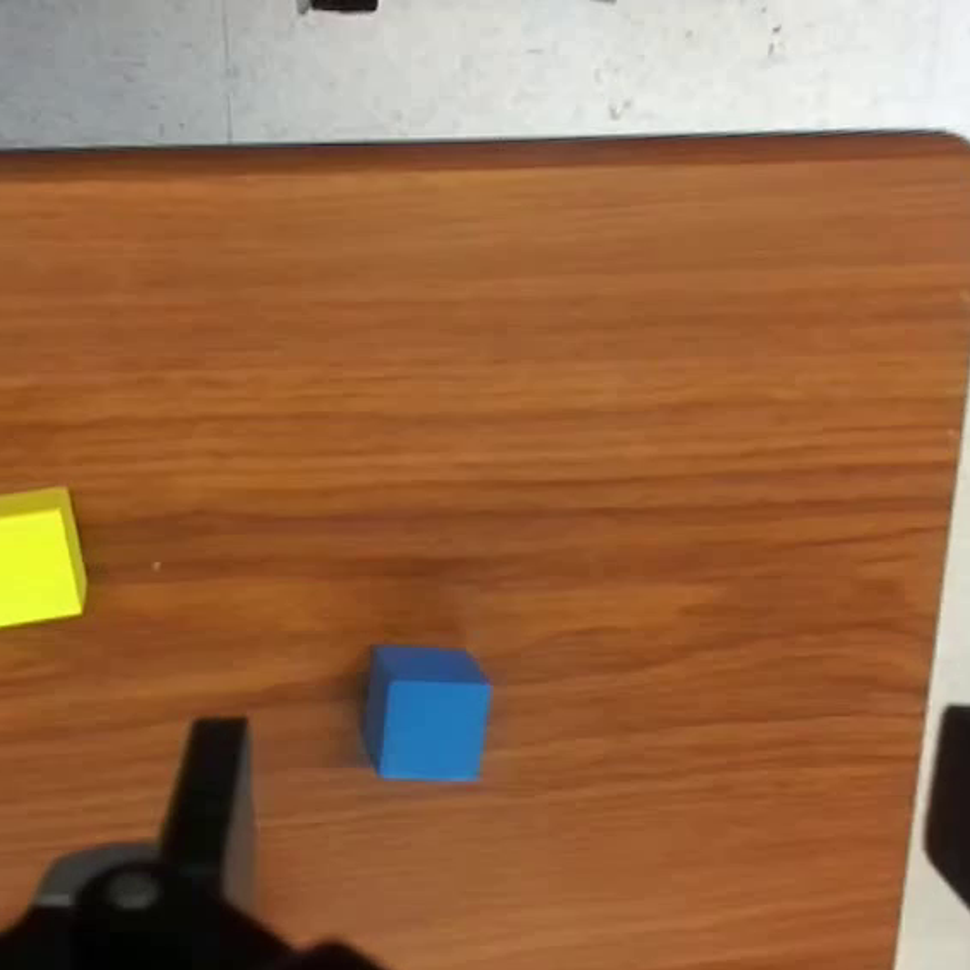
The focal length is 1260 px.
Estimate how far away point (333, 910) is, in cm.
39.3
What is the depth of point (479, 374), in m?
0.343
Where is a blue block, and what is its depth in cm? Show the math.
Location: (425, 717)
Opposite edges: (419, 778), (433, 648)
Span in the image = √((433 − 419)² + (778 − 648)²) = 131 px
True span ≈ 3.7 cm
Distance from the camera = focal length × true span ÷ span in the image = 1260 × 3.7 ÷ 131 = 35.6 cm
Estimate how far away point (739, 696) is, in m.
0.389
